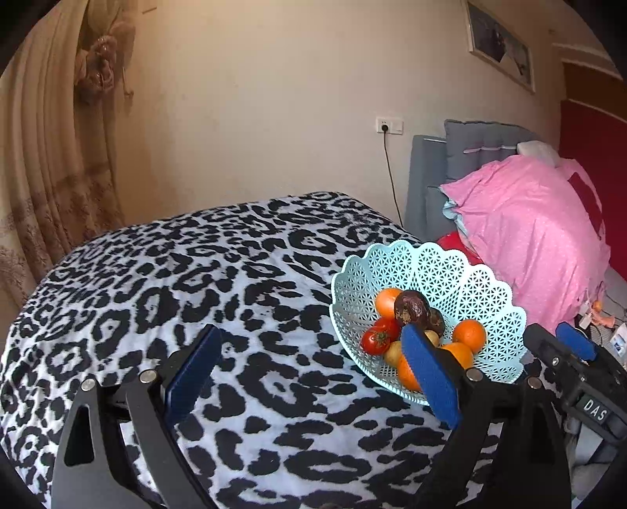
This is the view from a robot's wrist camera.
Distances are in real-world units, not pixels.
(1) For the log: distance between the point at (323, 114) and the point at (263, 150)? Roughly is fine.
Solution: Best guess: 35 cm.
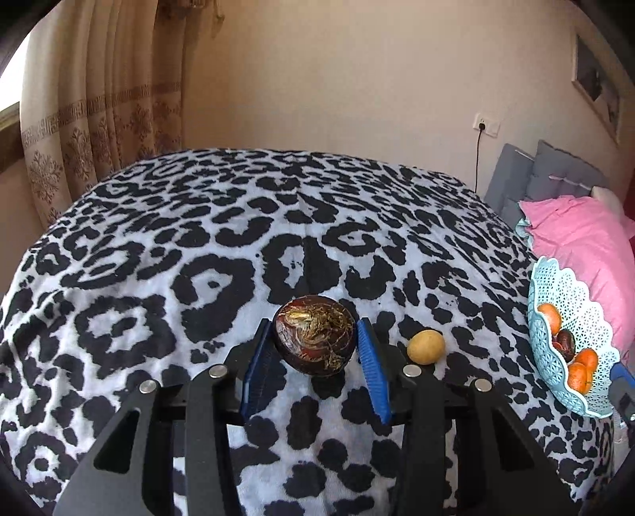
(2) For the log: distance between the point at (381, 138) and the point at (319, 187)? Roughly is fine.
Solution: Best guess: 90 cm.
